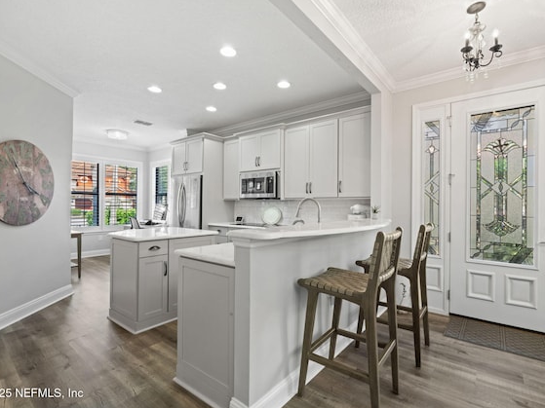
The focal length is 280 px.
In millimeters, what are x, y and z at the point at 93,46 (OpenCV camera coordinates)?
(-1745, -1547, 2828)

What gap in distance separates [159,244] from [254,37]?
2189 mm

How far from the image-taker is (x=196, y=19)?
2333 millimetres

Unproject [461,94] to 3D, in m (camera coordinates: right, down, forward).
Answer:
(2.04, -1.18, 2.88)

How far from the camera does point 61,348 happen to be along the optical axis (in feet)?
8.05

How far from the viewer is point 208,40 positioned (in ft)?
8.56

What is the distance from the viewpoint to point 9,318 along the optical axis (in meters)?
2.97

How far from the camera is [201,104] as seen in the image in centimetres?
431

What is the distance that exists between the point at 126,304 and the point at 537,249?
158 inches

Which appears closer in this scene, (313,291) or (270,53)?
(313,291)

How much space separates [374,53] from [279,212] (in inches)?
108

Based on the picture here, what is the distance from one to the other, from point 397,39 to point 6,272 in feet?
14.5

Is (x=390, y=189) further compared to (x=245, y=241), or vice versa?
(x=390, y=189)

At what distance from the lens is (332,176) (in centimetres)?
378

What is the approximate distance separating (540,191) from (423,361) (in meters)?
1.94

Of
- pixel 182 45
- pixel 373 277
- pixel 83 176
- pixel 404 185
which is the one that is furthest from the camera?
pixel 83 176

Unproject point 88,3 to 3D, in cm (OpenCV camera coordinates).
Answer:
(-140, -154, 221)

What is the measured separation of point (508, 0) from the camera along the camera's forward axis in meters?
1.92

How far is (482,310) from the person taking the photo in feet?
9.03

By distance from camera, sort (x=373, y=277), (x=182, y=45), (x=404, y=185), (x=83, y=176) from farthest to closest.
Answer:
(x=83, y=176)
(x=404, y=185)
(x=182, y=45)
(x=373, y=277)

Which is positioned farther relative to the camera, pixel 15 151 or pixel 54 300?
pixel 54 300

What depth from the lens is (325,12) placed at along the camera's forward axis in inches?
79.6

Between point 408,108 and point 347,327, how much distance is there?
8.35ft
